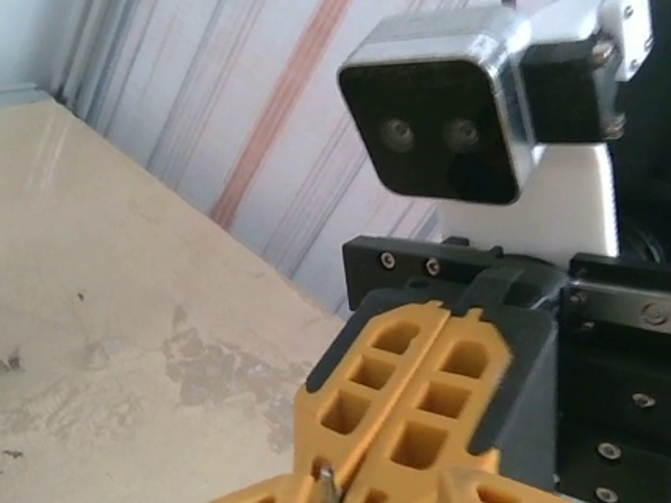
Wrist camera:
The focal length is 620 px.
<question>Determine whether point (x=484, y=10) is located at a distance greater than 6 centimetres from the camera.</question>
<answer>yes</answer>
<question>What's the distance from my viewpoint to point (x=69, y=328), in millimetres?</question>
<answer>Maybe 507 millimetres.</answer>
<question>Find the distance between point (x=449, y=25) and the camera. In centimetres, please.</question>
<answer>Roughly 14.0 centimetres.</answer>
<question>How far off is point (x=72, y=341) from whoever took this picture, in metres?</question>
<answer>Maybe 0.498 metres.</answer>
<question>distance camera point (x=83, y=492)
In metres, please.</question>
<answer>It's about 0.406 metres away.</answer>
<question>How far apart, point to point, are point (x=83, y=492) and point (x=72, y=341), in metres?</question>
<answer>approx 0.134 metres</answer>
